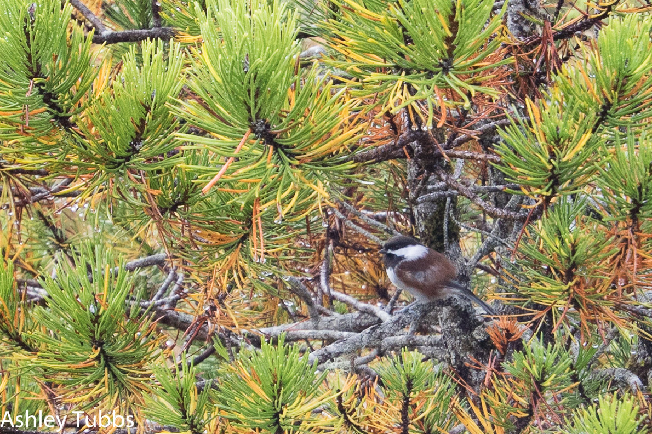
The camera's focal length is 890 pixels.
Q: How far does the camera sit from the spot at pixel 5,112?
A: 58.5 cm
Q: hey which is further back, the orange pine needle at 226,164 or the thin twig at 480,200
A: the thin twig
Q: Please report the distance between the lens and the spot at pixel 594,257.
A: 63.4 cm
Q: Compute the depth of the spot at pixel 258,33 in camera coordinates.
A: 52.9 cm
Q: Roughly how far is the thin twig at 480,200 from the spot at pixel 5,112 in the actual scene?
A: 33.6 cm
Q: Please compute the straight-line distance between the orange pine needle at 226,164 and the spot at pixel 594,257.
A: 27.5 cm
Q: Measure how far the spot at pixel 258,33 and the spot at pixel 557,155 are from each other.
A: 20.9 cm
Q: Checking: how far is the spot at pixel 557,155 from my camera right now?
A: 57.8 cm
